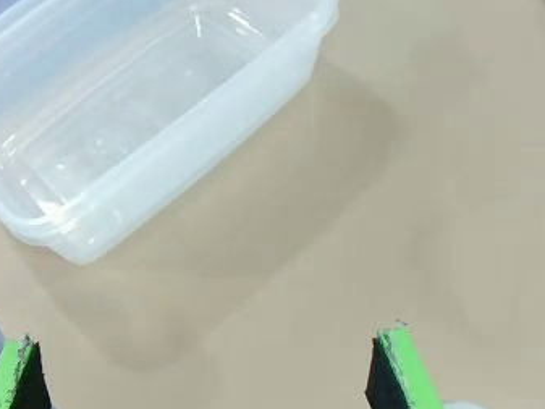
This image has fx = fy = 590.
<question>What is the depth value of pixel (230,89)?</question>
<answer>Approx. 41.8cm.</answer>
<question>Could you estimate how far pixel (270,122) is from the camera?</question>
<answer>Approx. 53.9cm.</answer>
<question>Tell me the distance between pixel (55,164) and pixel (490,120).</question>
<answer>Approx. 41.3cm.</answer>
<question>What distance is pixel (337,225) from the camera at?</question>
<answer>Approx. 49.1cm.</answer>
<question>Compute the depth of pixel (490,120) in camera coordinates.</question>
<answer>Approx. 54.0cm.</answer>
